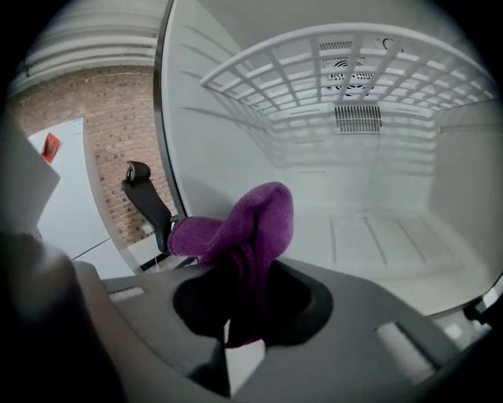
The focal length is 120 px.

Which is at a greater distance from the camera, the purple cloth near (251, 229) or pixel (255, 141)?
Pixel (255, 141).
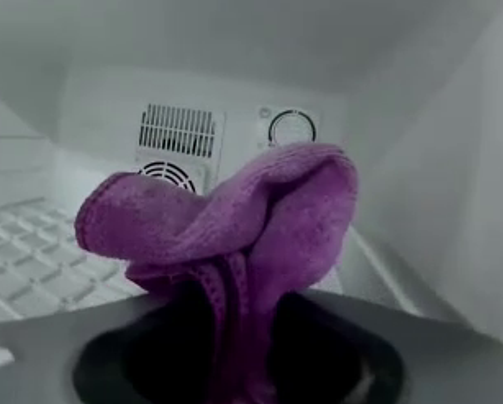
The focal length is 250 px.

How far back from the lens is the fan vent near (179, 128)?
0.225 meters.
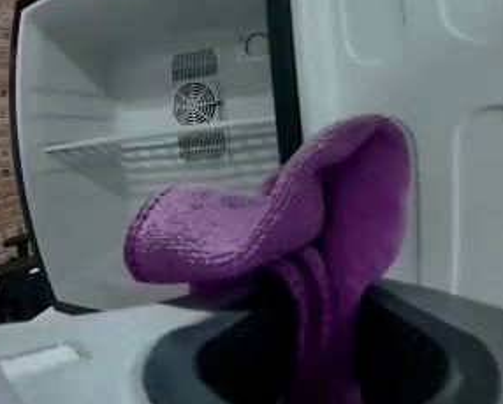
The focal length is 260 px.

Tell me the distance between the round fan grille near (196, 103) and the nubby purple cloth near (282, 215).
0.385 meters.
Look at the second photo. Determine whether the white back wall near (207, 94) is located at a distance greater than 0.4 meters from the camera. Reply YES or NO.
NO.
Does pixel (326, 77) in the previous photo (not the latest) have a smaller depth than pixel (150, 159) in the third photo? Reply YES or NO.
YES.
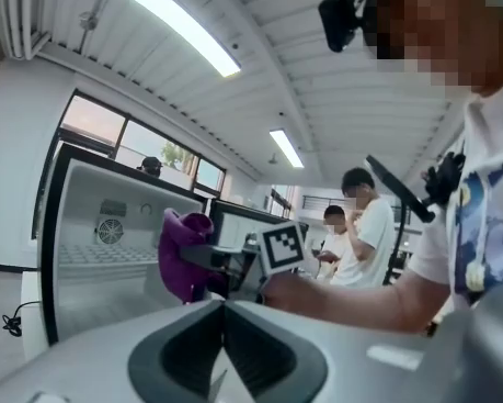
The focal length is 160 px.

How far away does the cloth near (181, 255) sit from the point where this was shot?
0.212 meters.
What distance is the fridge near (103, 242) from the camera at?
0.339 meters.
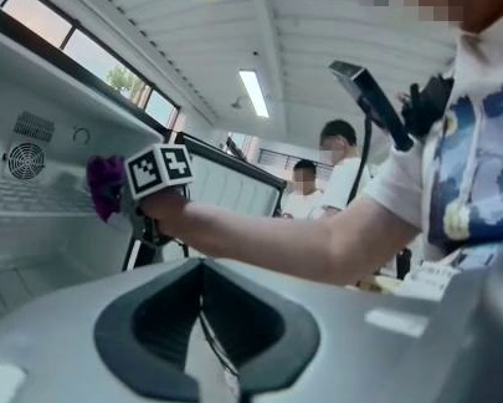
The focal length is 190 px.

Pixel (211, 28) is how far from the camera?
1.441 meters.
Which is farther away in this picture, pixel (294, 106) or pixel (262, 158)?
Pixel (262, 158).
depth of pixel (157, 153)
0.227 meters.
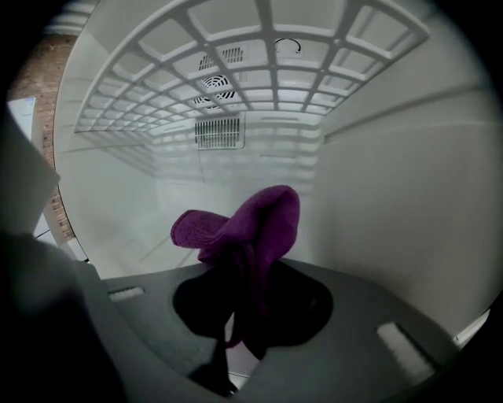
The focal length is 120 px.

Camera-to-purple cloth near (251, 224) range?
0.086 meters.
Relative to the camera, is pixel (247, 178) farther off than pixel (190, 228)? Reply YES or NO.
YES.
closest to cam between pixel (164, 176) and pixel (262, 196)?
Pixel (262, 196).
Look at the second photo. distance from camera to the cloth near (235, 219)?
0.083 meters.
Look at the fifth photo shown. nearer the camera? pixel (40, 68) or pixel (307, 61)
Pixel (40, 68).
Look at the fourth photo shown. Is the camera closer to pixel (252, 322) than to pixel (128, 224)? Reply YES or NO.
YES.
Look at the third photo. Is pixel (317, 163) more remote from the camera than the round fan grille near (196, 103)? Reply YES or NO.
NO.
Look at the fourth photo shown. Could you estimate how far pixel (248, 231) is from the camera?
0.485 meters.
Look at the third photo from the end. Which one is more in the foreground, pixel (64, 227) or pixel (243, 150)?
Pixel (64, 227).
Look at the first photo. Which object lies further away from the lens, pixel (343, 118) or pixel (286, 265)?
Pixel (343, 118).
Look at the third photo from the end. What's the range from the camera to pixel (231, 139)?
2.990 meters.
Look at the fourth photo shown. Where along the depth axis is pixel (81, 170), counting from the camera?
0.183 meters.
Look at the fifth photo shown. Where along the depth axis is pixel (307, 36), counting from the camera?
1.409 meters.
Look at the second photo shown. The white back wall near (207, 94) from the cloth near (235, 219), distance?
0.172 meters.
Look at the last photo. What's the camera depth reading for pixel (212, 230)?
0.087 meters.
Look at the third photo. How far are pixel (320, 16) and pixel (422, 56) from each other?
0.069 meters.
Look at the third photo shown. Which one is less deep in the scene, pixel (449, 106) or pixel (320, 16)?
Pixel (449, 106).
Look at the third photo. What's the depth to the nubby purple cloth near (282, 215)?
0.084 meters.
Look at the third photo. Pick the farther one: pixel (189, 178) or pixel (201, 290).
Pixel (189, 178).
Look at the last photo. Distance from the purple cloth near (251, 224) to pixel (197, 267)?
0.049 meters.
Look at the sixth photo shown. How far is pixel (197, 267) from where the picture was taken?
0.070 meters.
